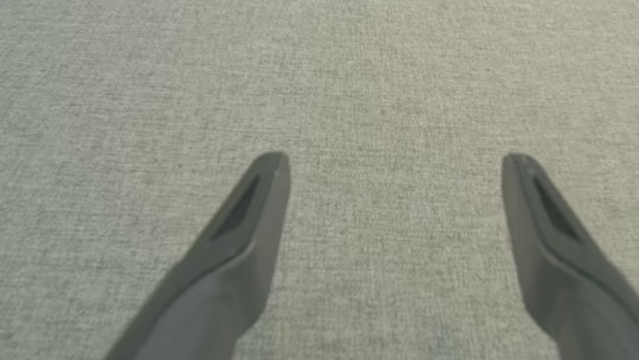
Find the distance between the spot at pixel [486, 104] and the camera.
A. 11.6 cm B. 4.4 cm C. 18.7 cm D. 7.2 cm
C.

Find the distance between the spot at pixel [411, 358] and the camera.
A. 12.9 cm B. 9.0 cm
A.

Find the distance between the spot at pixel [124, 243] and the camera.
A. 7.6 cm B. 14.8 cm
B.

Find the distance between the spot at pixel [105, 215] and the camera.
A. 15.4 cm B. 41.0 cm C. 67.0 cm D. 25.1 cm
A.

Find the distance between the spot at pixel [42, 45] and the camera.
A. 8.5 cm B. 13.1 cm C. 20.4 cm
C.

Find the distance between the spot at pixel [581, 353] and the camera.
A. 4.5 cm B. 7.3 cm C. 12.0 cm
B.

